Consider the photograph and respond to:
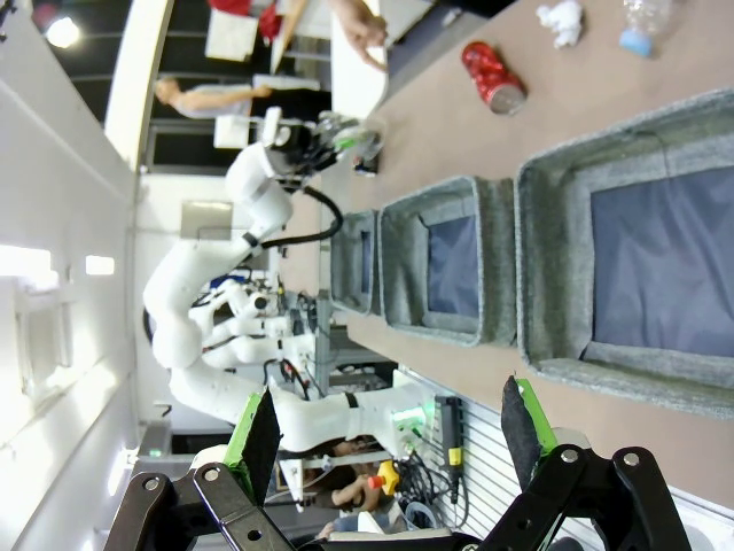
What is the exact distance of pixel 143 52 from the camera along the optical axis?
4522 mm

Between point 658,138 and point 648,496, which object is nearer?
point 648,496

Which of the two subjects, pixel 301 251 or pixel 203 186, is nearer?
pixel 301 251

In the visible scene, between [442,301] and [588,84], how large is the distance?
16.73 inches

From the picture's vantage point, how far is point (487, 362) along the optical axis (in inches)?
23.46

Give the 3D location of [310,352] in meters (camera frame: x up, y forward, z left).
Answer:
(-0.340, 2.105, 0.274)

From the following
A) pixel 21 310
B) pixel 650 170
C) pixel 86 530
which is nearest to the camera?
pixel 650 170

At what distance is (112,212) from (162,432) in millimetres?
3076

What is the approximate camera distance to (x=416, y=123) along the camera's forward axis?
2.620 ft

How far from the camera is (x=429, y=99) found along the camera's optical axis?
2.455ft

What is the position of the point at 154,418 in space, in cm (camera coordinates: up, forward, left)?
(-188.2, 526.9, 298.6)

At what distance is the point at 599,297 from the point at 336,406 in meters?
0.730

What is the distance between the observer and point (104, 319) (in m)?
3.912

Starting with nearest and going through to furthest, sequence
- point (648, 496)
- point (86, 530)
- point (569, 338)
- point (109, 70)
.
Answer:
point (648, 496)
point (569, 338)
point (86, 530)
point (109, 70)

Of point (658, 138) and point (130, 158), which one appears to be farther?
point (130, 158)

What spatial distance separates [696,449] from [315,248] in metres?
1.909

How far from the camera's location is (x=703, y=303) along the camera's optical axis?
28.0 cm

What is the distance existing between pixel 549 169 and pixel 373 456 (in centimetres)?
230.8

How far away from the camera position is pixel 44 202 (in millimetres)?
2383

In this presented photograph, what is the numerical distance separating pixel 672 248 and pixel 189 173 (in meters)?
5.971

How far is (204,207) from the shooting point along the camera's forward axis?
18.075ft

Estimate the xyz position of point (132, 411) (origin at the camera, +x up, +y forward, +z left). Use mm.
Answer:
(-1736, 5033, 3207)

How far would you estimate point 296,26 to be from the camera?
7.791ft
